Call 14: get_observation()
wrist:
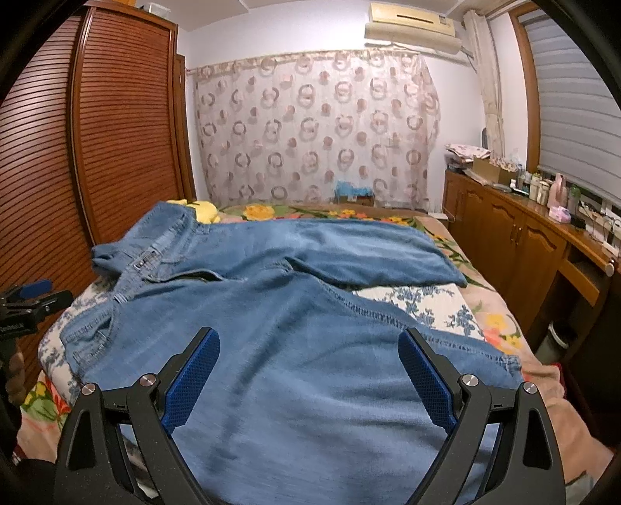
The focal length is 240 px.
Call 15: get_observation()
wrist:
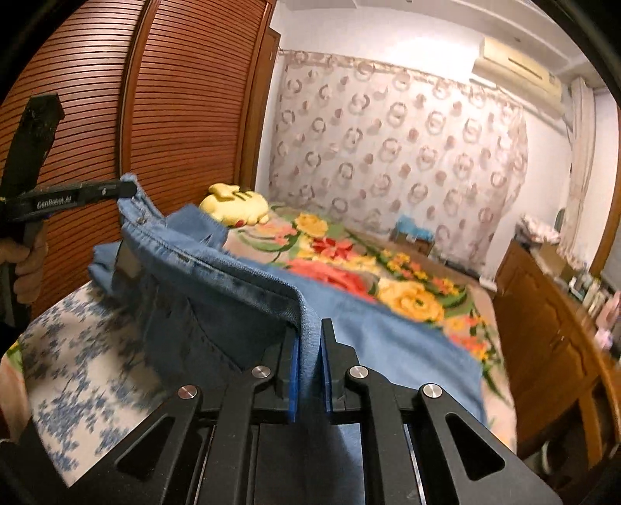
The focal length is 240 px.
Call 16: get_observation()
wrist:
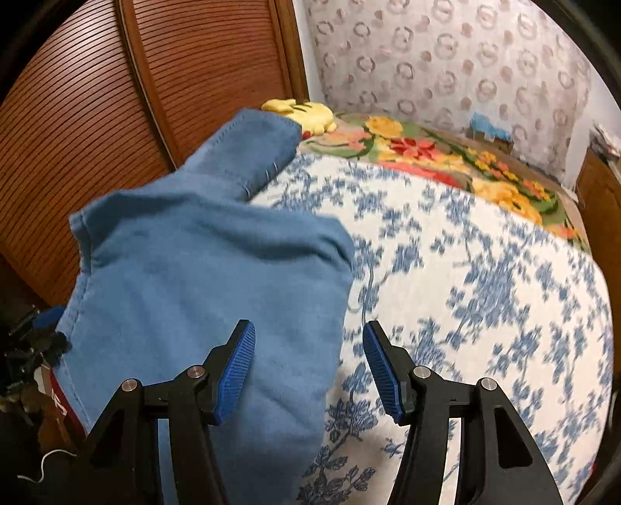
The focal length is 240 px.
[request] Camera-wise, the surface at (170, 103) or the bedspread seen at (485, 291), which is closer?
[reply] The bedspread seen at (485, 291)
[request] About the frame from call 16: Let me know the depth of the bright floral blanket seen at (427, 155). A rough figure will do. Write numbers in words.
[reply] Eighty-two centimetres
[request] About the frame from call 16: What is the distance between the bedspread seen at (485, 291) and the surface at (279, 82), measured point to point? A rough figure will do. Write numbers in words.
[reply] One hundred twenty centimetres
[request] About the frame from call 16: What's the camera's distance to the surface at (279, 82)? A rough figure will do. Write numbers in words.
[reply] Ninety-three centimetres
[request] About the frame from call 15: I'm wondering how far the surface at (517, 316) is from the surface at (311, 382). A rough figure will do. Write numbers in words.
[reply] One hundred ninety-one centimetres
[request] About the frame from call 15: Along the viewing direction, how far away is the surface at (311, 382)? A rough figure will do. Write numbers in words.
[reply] Nine centimetres
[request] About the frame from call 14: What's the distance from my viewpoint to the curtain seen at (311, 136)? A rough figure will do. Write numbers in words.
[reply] One hundred eighty-eight centimetres
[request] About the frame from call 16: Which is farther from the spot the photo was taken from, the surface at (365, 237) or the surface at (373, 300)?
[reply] The surface at (365, 237)
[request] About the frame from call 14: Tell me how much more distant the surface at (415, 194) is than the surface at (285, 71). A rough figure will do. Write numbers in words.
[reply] Forty-one centimetres
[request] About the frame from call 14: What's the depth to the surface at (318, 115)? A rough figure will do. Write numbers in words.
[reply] One hundred seventy-nine centimetres
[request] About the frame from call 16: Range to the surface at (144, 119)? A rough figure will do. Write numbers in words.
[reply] Fifty-five centimetres
